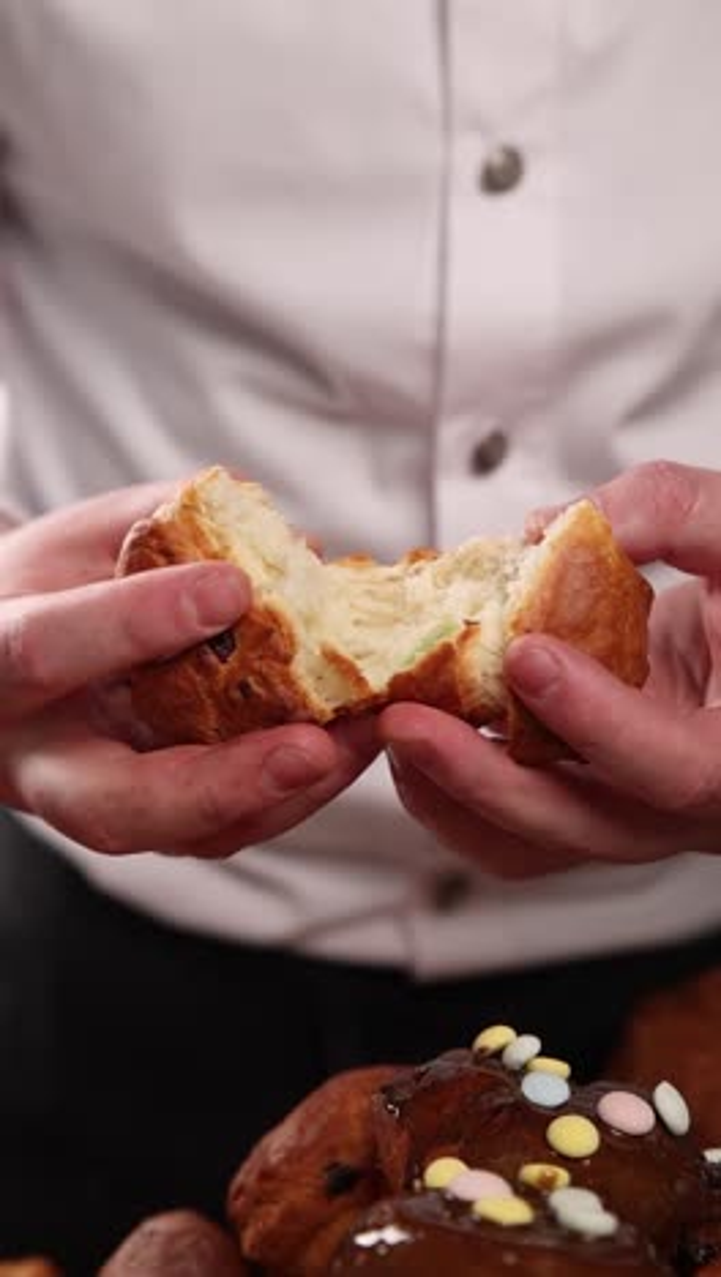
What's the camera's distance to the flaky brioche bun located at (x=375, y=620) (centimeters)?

~70.5 centimeters

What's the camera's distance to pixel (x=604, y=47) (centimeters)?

~81.3 centimeters

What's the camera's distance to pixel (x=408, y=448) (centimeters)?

~85.6 centimeters

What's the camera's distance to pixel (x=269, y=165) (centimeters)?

~84.3 centimeters

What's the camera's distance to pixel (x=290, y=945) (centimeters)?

~90.0 centimeters

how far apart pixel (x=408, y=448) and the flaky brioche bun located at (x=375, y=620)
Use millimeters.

~159 millimeters

